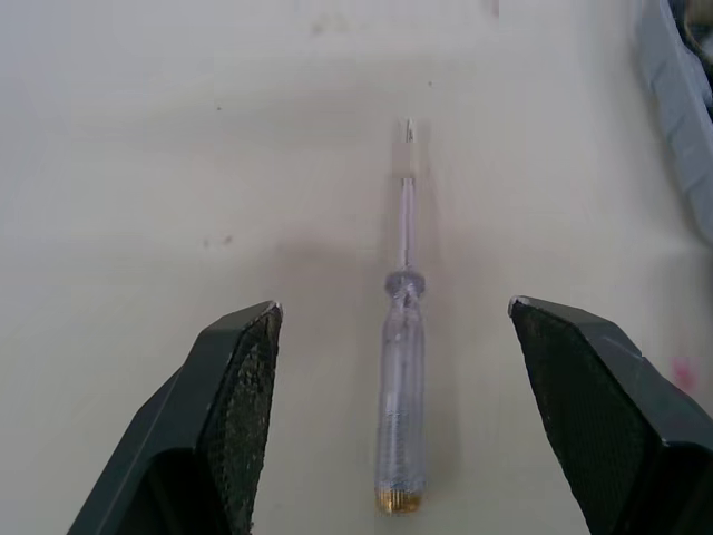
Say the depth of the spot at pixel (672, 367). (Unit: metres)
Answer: 0.135 metres.
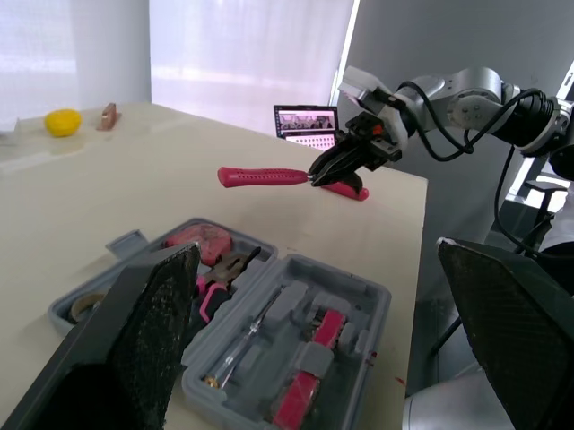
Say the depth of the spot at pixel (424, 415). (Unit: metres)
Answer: 0.409 metres.
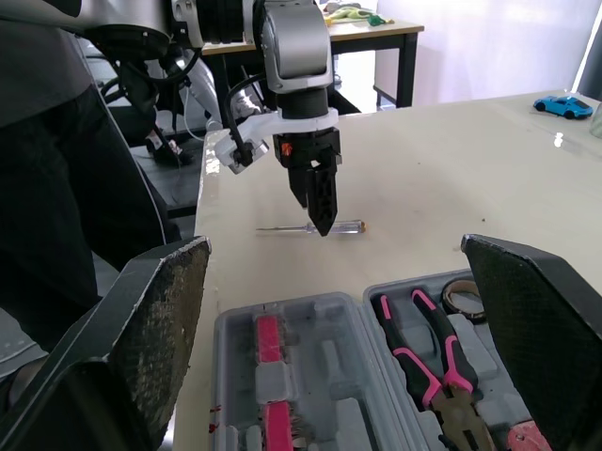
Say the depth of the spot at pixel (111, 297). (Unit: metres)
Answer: 0.064 metres.
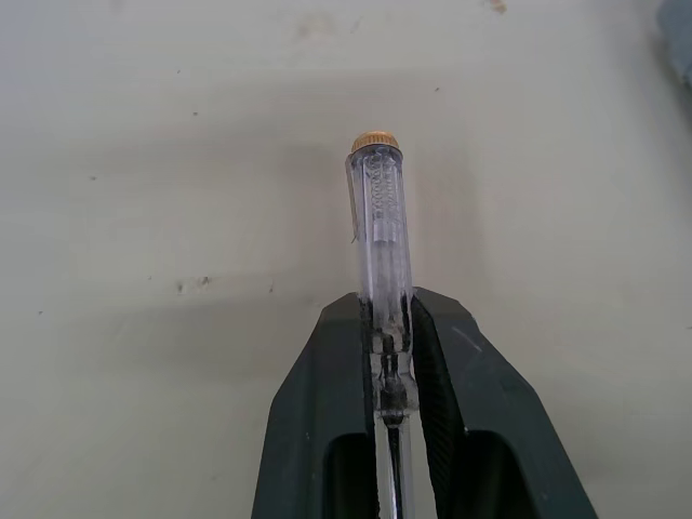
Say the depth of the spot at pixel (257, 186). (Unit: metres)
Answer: 0.130 metres.
